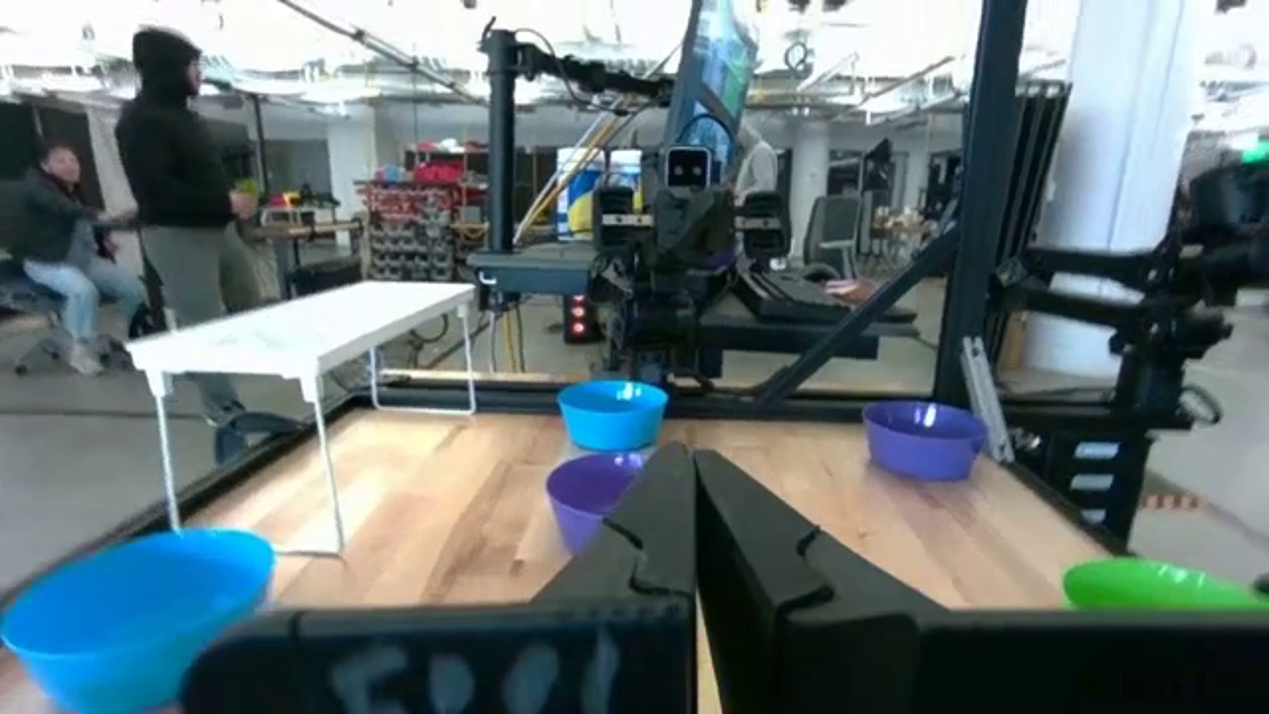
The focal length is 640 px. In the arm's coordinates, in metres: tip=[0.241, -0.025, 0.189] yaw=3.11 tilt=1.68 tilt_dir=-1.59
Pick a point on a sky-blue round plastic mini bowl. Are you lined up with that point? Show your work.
Sky-blue round plastic mini bowl: at (108, 627)
Going straight down, the gripper lands: below the image
Error right in the image: about -0.290 m
Error up in the image: about 0.193 m
Image right, in the arm's axes = (cos(yaw), sin(yaw)) = (cos(3.11), sin(3.11)) = (-1.000, 0.032)
Image up, in the arm's axes = (-sin(yaw), cos(yaw)) = (-0.032, -1.000)
Move = error right * image right + error up * image up = -0.290 * (-1.000, 0.032) + 0.193 * (-0.032, -1.000) = (0.284, -0.202) m
Target = tip + move = (0.241, -0.025) + (0.284, -0.202) = (0.525, -0.227) m
Distance to move = sqrt(0.284^2 + (-0.202)^2) = 0.349 m
Lined up (within 0.02 m)? 0.349 >= 0.02, so no
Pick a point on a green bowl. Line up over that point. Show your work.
Green bowl: at (1135, 584)
Going straight down, the gripper lands: below the image
Error right in the image: about 0.276 m
Error up in the image: about 0.222 m
Image right, in the arm's axes = (cos(yaw), sin(yaw)) = (cos(3.11), sin(3.11)) = (-1.000, 0.032)
Image up, in the arm's axes = (-sin(yaw), cos(yaw)) = (-0.032, -1.000)
Move = error right * image right + error up * image up = 0.276 * (-1.000, 0.032) + 0.222 * (-0.032, -1.000) = (-0.283, -0.213) m
Target = tip + move = (0.241, -0.025) + (-0.283, -0.213) = (-0.042, -0.238) m
Distance to move = sqrt((-0.283)^2 + (-0.213)^2) = 0.354 m
Lined up before the move (within 0.02 m)? 0.354 >= 0.02, so no
